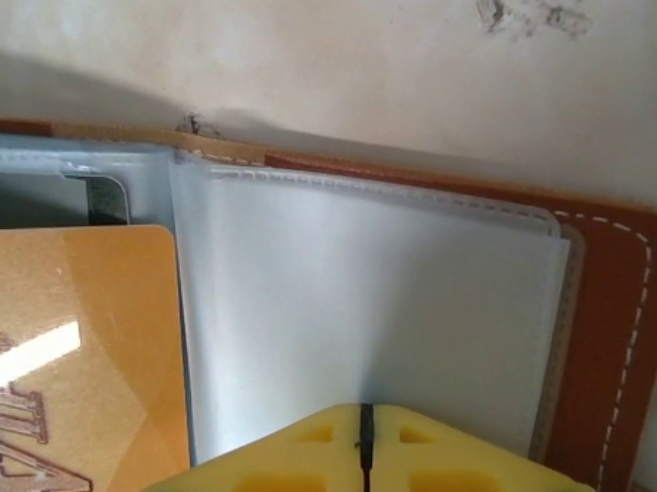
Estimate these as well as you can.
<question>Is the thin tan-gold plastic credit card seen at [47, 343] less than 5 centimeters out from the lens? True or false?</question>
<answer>false</answer>
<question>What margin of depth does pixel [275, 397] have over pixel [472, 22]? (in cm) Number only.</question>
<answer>3.2</answer>
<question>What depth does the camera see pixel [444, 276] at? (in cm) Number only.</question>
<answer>8.4</answer>
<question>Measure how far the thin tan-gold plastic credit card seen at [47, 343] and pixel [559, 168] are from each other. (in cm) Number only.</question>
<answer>8.4</answer>
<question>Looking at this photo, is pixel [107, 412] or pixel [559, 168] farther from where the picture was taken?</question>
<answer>pixel [107, 412]</answer>
